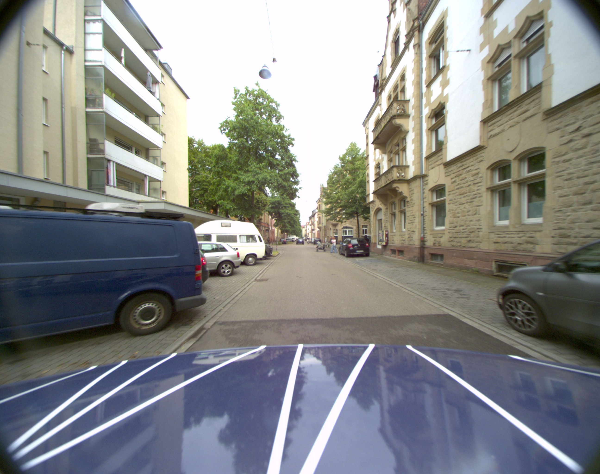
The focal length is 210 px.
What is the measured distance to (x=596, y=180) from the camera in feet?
14.9

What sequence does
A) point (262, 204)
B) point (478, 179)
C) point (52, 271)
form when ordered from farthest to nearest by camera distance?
point (262, 204) → point (478, 179) → point (52, 271)

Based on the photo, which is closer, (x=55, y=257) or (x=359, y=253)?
(x=55, y=257)

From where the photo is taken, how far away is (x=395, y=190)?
43.6ft

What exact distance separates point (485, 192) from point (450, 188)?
171 centimetres

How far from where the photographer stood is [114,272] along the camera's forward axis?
310 cm

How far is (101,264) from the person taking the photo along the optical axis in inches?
120

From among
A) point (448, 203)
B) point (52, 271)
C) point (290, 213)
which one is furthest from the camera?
point (290, 213)

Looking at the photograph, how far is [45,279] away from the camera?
105 inches

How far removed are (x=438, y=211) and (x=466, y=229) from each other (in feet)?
8.07

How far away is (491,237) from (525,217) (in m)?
1.07

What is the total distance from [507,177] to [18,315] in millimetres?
11689

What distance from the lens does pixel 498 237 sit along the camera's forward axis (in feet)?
22.4

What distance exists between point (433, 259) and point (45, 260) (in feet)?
40.8

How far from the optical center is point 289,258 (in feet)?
54.3

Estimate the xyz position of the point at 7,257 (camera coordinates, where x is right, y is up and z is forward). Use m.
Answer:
(-3.54, -0.22, 2.54)

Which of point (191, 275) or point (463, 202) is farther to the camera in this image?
point (463, 202)

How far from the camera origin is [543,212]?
554cm

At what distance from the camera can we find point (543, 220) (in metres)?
5.62

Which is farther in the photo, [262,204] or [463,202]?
[262,204]

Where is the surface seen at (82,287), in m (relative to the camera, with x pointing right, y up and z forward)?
(-2.99, -0.65, 2.88)

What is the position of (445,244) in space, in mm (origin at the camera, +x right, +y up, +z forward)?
(6431, -206, 9417)

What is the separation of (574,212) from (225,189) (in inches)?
726
